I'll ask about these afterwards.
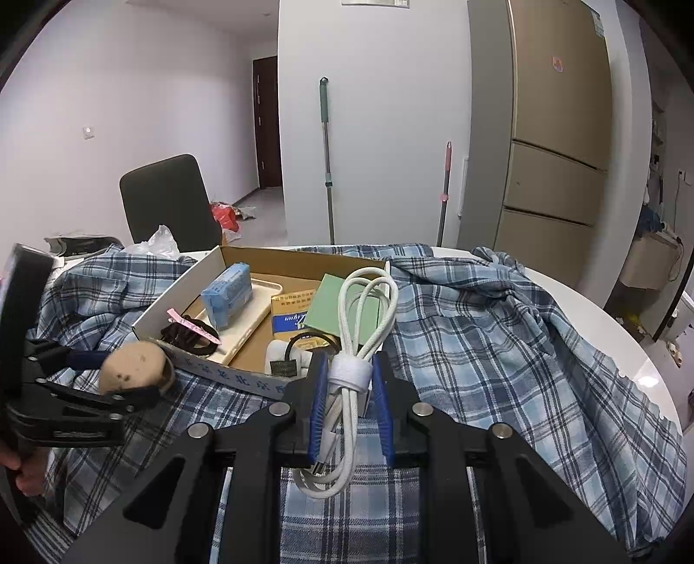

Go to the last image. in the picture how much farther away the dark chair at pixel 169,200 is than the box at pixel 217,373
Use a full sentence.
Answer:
The depth of the dark chair at pixel 169,200 exceeds that of the box at pixel 217,373 by 62.9 centimeters.
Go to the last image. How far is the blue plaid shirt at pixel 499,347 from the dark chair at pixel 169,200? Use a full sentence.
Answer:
The vector from the blue plaid shirt at pixel 499,347 to the dark chair at pixel 169,200 has a length of 109.9 centimeters.
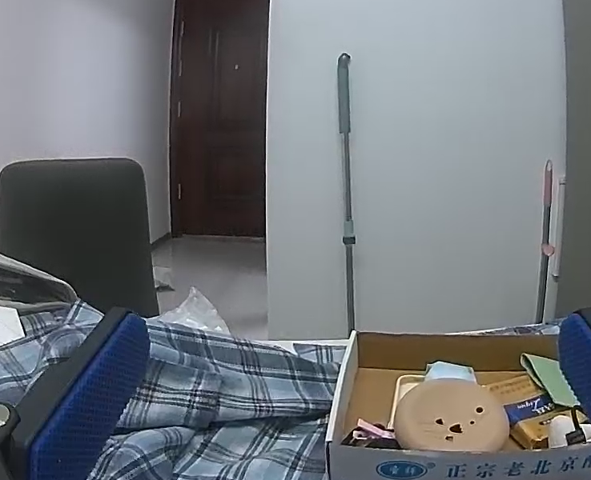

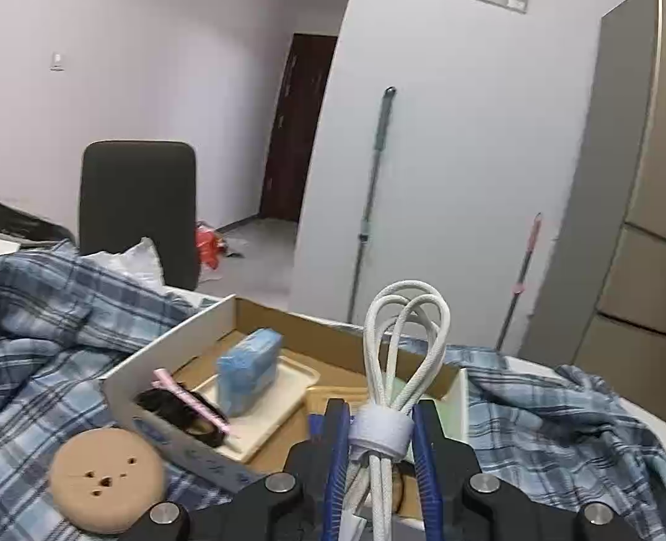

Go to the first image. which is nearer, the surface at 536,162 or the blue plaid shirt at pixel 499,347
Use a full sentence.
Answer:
The nearer to the camera, of the surface at 536,162 and the blue plaid shirt at pixel 499,347, is the blue plaid shirt at pixel 499,347.
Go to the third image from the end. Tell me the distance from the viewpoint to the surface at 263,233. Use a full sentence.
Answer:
The surface at 263,233 lies at roughly 241.6 centimeters from the camera.
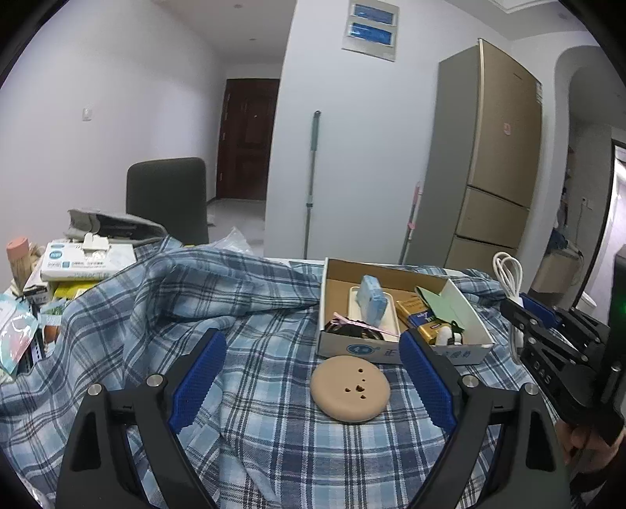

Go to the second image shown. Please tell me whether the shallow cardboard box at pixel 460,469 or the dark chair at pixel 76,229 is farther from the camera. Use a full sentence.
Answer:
In terms of distance to the camera, between the shallow cardboard box at pixel 460,469 and the dark chair at pixel 76,229 the larger belongs to the dark chair.
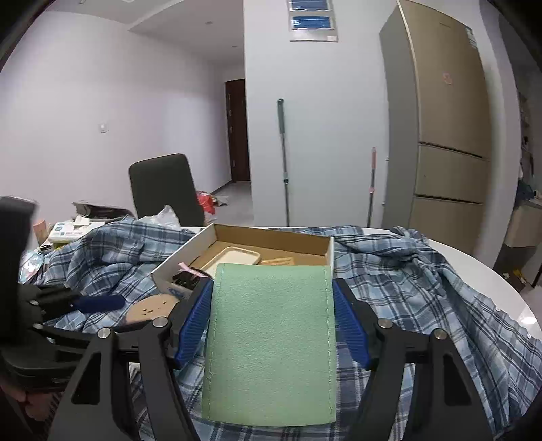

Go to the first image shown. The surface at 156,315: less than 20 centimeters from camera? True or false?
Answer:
False
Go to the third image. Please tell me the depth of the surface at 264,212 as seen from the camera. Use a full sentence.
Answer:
The estimated depth of the surface at 264,212 from the camera is 423.5 centimeters.
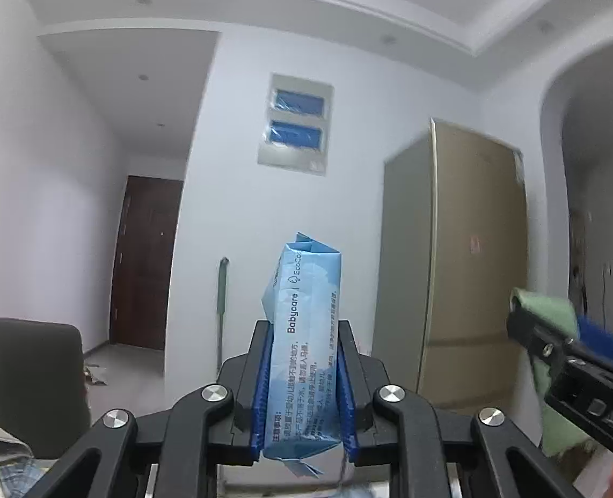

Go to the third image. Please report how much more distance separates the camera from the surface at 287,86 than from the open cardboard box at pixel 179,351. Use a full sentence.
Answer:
Behind the open cardboard box at pixel 179,351, at a greater camera distance, sits the surface at 287,86, by 351.3 centimeters.
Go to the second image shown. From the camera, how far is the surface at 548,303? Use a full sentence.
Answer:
The estimated depth of the surface at 548,303 from the camera is 148.0 centimeters.
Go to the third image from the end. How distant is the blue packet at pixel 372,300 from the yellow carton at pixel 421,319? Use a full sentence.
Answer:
Measured point to point, the yellow carton at pixel 421,319 and the blue packet at pixel 372,300 are 9.1 centimeters apart.
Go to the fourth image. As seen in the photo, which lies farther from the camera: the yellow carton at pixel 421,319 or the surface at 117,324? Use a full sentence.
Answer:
Ranking the yellow carton at pixel 421,319 and the surface at 117,324 by depth, the farther comes out as the yellow carton at pixel 421,319.
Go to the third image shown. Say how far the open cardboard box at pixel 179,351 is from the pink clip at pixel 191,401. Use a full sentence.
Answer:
The vector from the open cardboard box at pixel 179,351 to the pink clip at pixel 191,401 has a length of 7.1 centimeters.
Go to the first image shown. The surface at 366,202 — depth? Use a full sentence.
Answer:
The distance between the lens and the surface at 366,202 is 129.9 centimeters.
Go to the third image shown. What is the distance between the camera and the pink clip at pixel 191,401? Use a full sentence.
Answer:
Seen from the camera, the pink clip at pixel 191,401 lies at a depth of 24.2 centimeters.
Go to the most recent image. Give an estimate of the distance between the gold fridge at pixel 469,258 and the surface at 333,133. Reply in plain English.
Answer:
Straight-line distance, the gold fridge at pixel 469,258 to the surface at 333,133: 88.5 centimeters.
